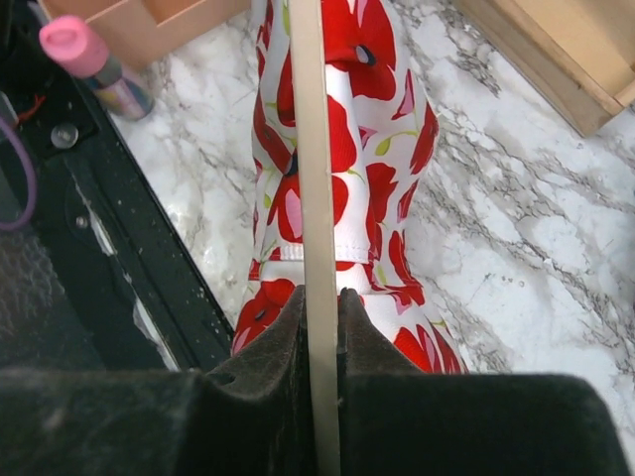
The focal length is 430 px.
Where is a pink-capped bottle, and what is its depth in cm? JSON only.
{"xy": [73, 45], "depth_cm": 36.2}
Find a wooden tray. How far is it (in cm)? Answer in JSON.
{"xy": [593, 49], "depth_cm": 48.0}
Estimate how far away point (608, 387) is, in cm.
42.2
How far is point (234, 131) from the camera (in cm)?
47.8
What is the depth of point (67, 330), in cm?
44.1
